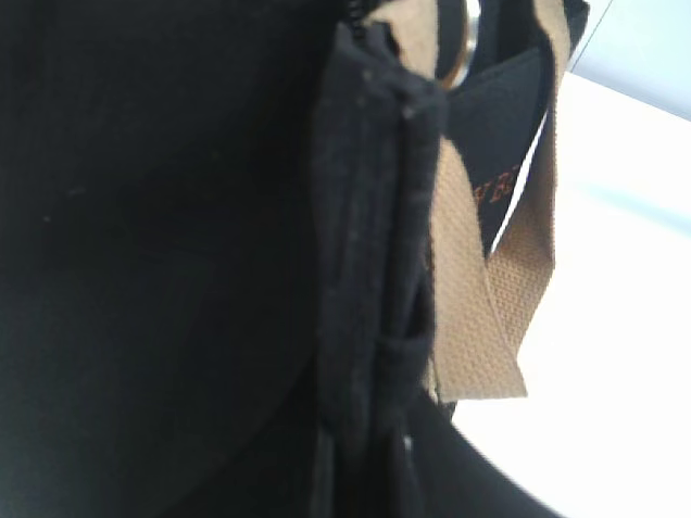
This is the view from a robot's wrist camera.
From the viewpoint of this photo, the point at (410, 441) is 79 millimeters away.
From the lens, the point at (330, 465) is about 74 millimeters away.
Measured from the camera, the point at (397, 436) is 81 millimeters away.
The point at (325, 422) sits 86 millimeters from the camera.
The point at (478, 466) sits 74 millimeters from the camera.
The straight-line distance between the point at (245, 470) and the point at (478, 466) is 32 millimeters.
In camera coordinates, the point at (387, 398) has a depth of 81 millimeters.
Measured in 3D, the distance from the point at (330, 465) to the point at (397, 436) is 12 millimeters.
